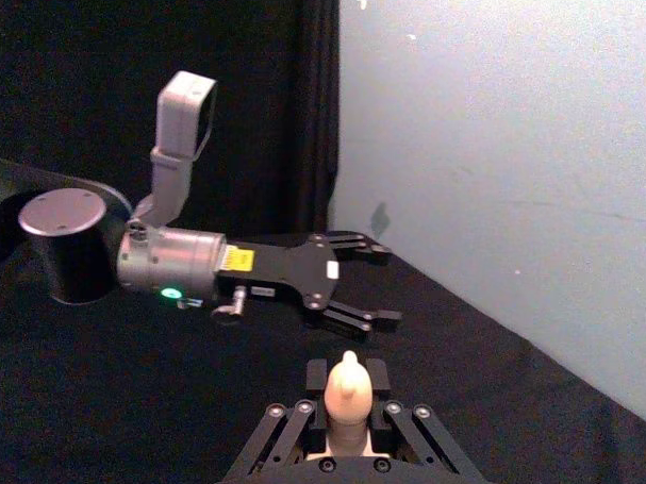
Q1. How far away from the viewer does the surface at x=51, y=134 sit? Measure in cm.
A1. 79.7 cm

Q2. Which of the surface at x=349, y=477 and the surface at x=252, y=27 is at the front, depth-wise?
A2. The surface at x=349, y=477

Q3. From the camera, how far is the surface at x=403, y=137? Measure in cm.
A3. 72.6 cm

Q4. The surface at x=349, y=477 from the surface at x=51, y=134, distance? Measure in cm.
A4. 91.5 cm

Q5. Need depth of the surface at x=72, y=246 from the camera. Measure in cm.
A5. 30.9 cm

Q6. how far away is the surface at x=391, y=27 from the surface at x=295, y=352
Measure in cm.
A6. 58.6 cm

